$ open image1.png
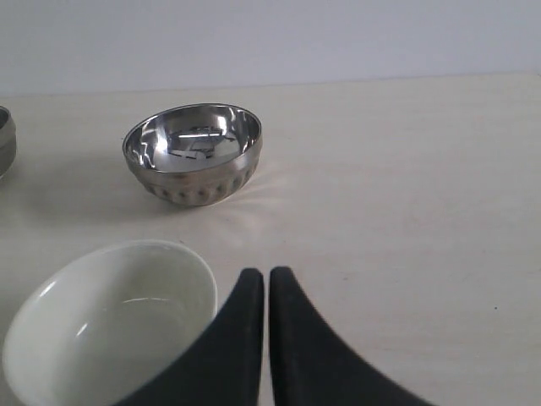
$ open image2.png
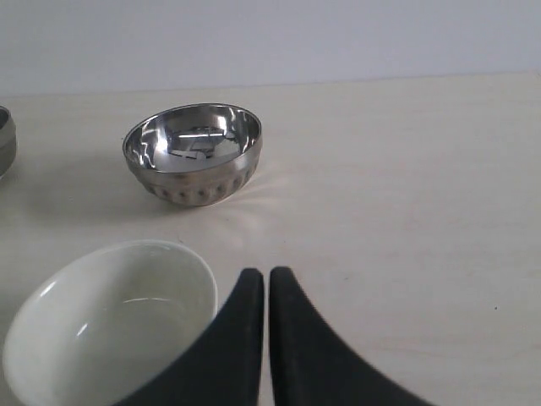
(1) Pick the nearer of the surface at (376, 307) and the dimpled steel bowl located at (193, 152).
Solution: The surface at (376, 307).
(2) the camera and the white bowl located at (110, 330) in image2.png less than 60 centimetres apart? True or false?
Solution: True.
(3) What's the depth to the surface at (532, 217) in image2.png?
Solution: 38.6 centimetres.
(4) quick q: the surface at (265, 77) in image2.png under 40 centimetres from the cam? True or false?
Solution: False.
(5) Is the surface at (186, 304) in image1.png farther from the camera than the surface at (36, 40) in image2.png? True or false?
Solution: False.
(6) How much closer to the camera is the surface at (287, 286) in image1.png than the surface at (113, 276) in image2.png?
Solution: 20.7 centimetres.
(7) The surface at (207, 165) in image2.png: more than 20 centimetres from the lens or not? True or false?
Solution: True.
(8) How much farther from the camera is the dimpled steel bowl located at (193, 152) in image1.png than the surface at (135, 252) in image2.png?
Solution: 13.5 centimetres.
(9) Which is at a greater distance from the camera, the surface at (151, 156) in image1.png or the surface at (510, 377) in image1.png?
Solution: The surface at (151, 156) in image1.png.
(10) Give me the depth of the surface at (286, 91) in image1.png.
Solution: 65.6 centimetres.
